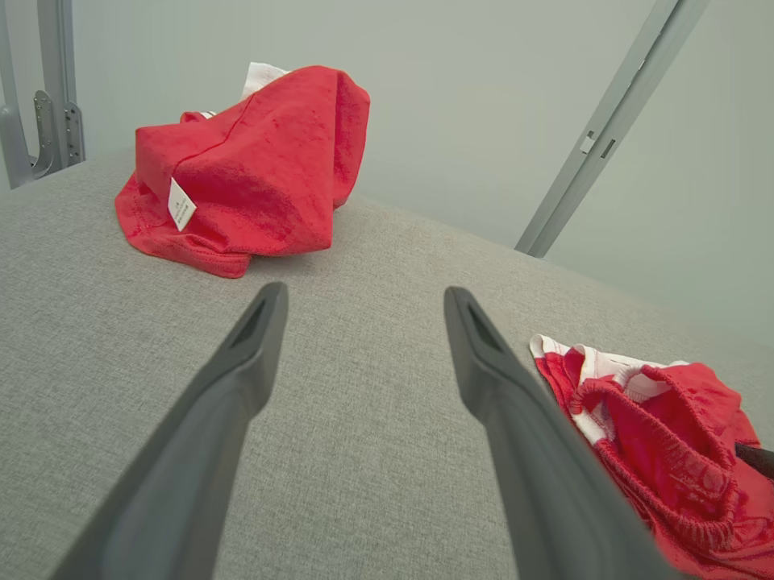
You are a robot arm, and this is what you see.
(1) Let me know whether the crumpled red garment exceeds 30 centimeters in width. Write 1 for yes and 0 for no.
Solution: 0
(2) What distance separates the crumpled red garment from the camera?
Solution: 26.3 centimeters.
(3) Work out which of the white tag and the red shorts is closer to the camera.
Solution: The red shorts.
